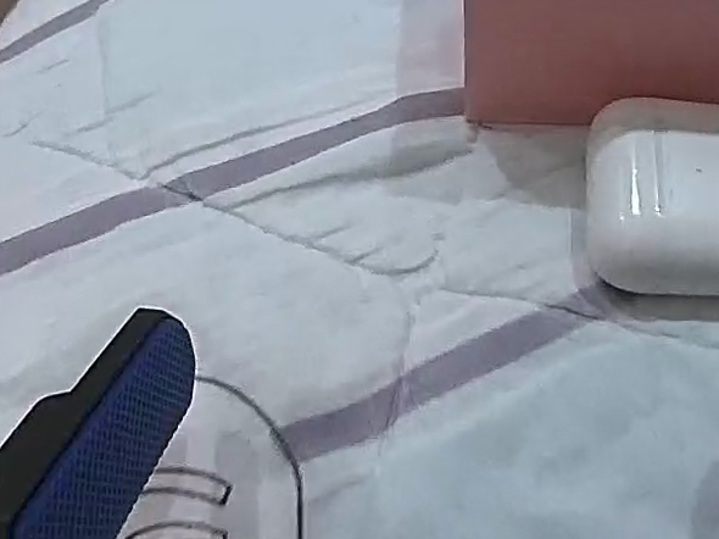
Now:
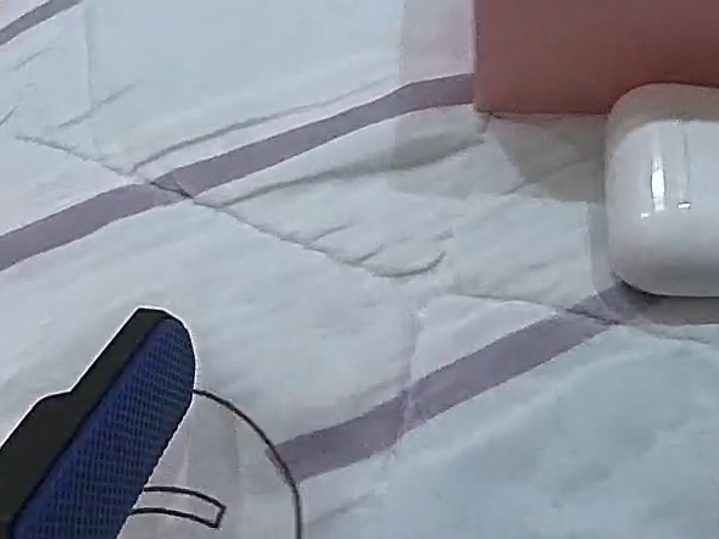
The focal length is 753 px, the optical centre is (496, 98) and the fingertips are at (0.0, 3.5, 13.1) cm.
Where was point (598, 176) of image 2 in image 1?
[580, 183]
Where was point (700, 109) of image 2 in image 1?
[674, 121]
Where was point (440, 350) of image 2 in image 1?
[432, 342]
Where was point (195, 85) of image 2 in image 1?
[204, 96]
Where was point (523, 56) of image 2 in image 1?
[510, 72]
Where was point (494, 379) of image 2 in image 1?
[481, 370]
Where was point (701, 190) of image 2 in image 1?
[674, 196]
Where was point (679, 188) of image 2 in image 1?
[654, 194]
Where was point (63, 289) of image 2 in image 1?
[70, 288]
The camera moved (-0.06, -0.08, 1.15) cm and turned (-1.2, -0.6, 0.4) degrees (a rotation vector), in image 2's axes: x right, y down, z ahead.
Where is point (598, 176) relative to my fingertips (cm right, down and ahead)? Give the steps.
Same point in image 1: (580, 183)
Lens distortion: small
Without the rotation = (580, 183) rotated by (1.2, 0.6, -0.4) degrees = (588, 167)
Disparity in x = 588 - 598 = -10 px
Pixels from centre = 588 - 496 = 92 px
Depth = (focal length * move right - pixels from centre * move ahead) / disparity = (753 * (-0.06) - 92 * 1.15) / (-10) = (-45.18 - 105.8) / (-10) = -150.98 / (-10) = 15.1 cm
Right of the camera = (x - centre x) * depth / focal length = (598 - 496) * 15.1 / 753 = 2.0 cm
Down from the camera = (y - centre y) * depth / focal length = (176 - 98) * 15.1 / 753 = 1.6 cm
From the fingertips = (right, down, depth) - fingertips = (2.0, 1.6, 15.1) - (0.0, 3.5, 13.1) = (2.0, -1.9, 2.0) cm
Is that point where the fingertips would close? no
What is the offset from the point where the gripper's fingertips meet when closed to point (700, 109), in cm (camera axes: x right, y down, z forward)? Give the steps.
Same point in image 1: (674, 121)
Lens distortion: too large to triangulate
Estimated depth ≈ 14.1 cm
Right of the camera = (x - centre x) * depth / focal length = (700 - 496) * 14.1 / 753 = 3.8 cm
Down from the camera = (y - centre y) * depth / focal length = (109 - 98) * 14.1 / 753 = 0.2 cm
From the fingertips = (right, down, depth) - fingertips = (3.8, 0.2, 14.1) - (0.0, 3.5, 13.1) = (3.8, -3.3, 1.0) cm
Is that point where the fingertips would close? no
